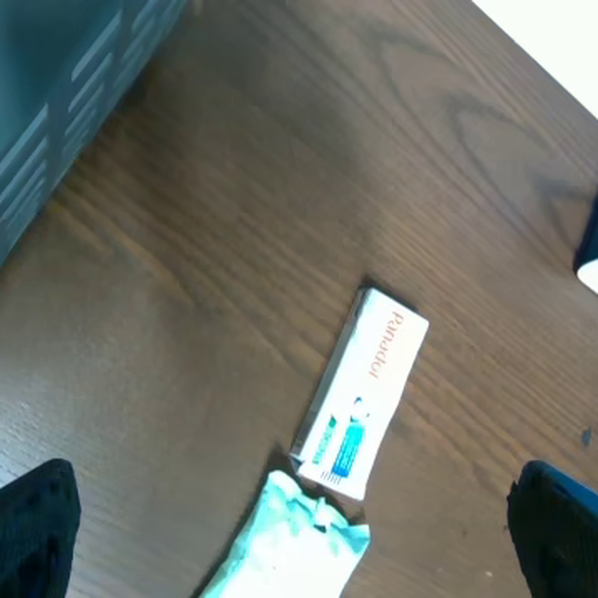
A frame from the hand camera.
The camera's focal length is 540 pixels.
Question: Determine whether the package at column 372, row 359 is positioned to the right of the gripper in the frame. True or false?
Answer: true

Question: How far does the TCP still need to travel forward to reach the level of the package at column 372, row 359?
Answer: Moving straight along its axis, the tool tip reaches the level of the package at column 372, row 359 after 23.1 centimeters.

